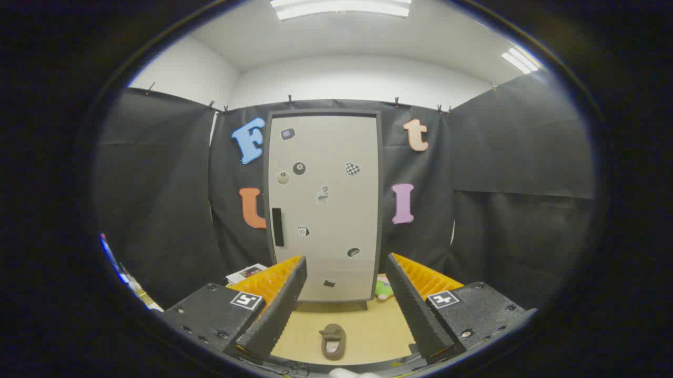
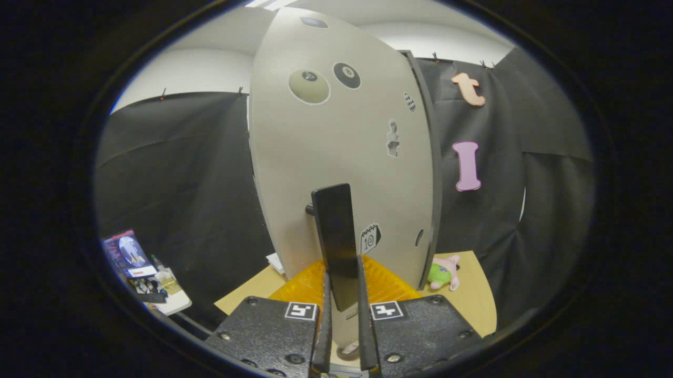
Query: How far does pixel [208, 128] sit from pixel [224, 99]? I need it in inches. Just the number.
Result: 10.3
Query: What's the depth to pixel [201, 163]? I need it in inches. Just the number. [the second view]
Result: 28.8
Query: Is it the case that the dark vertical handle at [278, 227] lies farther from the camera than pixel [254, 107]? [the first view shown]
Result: No
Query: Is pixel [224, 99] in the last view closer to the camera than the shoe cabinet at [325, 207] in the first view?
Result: No
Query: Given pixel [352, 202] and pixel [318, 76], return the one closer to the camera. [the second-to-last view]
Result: pixel [352, 202]
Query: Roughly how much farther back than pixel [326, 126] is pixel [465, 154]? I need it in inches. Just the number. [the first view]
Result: 19.3
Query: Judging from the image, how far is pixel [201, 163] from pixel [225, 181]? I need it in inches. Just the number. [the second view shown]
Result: 8.2
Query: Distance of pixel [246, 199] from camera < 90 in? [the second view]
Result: Yes
